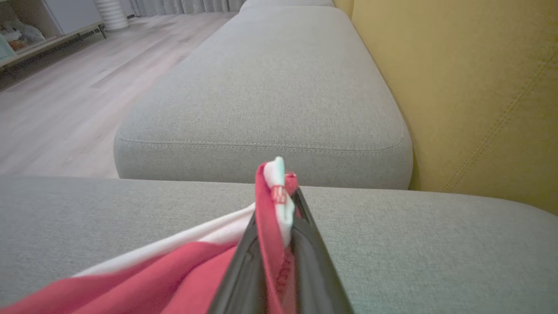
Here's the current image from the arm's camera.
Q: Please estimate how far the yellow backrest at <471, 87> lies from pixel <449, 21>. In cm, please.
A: It's about 12 cm.
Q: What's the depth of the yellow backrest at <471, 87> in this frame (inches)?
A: Maybe 11 in.
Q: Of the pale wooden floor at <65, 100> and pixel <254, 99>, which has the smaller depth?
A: pixel <254, 99>
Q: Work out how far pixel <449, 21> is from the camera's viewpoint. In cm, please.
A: The depth is 31 cm.
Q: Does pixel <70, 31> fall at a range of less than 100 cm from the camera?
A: Nope
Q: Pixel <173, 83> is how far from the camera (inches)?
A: The camera is 18 in from pixel <173, 83>.
